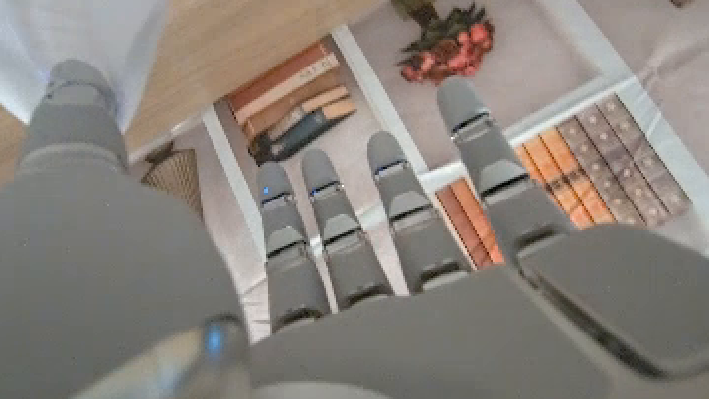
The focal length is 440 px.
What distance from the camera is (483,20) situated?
46.5cm

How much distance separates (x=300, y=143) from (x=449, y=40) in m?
0.177

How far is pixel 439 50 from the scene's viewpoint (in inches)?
18.29

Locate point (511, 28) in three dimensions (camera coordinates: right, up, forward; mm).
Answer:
(146, 154, 462)

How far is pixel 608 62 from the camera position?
1.463 ft

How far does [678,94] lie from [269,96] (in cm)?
36.9

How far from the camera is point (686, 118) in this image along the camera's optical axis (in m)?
0.432

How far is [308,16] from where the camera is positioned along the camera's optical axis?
0.435m

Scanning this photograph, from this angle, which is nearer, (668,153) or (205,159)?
(668,153)

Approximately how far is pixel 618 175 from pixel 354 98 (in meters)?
0.241

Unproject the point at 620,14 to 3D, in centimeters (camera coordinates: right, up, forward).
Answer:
(23.4, 15.6, 45.0)

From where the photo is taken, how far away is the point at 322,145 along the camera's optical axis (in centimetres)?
46.4

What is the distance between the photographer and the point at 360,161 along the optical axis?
458 mm

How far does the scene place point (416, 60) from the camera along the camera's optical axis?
0.468 m

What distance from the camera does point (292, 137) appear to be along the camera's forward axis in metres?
0.466

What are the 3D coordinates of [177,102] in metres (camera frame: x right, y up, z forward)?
(-0.191, 0.096, 0.444)

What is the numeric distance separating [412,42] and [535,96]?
0.125 m

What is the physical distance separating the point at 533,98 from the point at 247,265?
31.9cm

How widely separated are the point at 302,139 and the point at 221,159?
9.6 centimetres
